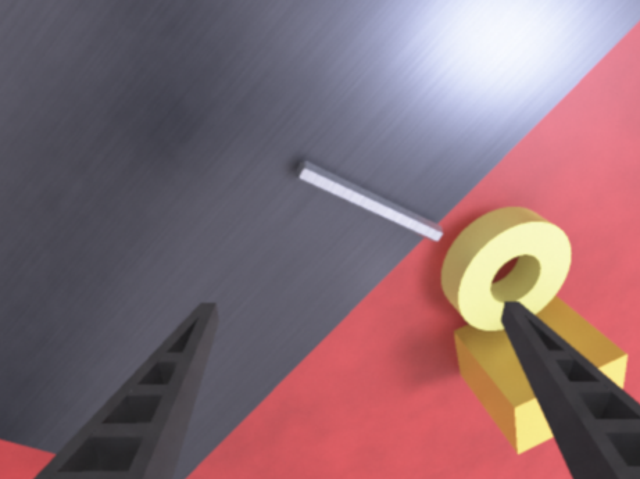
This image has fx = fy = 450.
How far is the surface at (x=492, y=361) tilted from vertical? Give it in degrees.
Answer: 0 degrees
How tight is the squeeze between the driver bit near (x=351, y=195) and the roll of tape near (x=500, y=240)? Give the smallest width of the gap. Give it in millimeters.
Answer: 18 millimeters
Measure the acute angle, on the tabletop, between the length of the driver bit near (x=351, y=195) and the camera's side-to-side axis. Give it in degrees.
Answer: 30 degrees
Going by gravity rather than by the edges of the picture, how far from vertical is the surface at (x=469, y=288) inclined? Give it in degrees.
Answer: 90 degrees
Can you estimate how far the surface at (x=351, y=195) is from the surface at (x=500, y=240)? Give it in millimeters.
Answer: 84 millimeters
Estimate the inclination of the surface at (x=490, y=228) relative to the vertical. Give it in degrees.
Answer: 0 degrees
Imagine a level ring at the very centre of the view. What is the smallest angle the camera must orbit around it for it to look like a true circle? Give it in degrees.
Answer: 33 degrees
